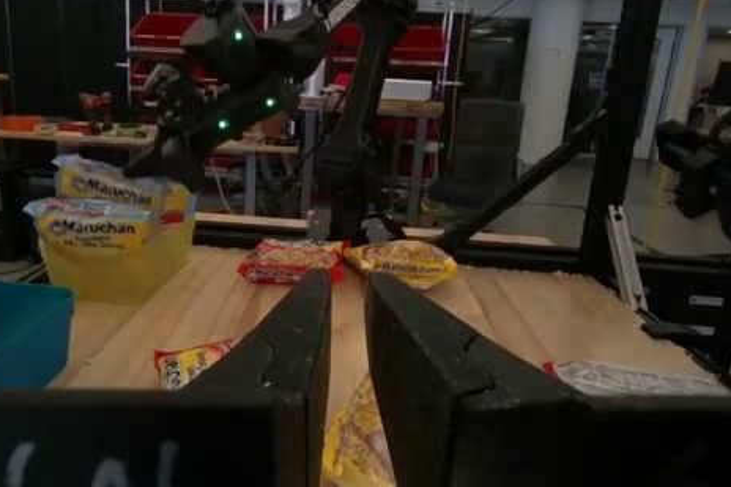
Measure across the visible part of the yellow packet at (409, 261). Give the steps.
Actual size: about 12.6 cm
Edge pixels: (359, 246), (454, 275)
Size in pixels = sqrt((454 - 359)^2 + (275 - 246)^2) = 99 px
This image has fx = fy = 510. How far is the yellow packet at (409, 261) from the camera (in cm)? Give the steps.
Depth = focal length * actual size / size in pixels = 510 * 12.6 / 99 = 64.9 cm
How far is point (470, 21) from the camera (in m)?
4.65
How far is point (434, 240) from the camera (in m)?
0.80
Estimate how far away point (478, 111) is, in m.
3.41
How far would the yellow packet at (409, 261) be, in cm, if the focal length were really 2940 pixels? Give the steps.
Depth = focal length * actual size / size in pixels = 2940 * 12.6 / 99 = 374.2 cm
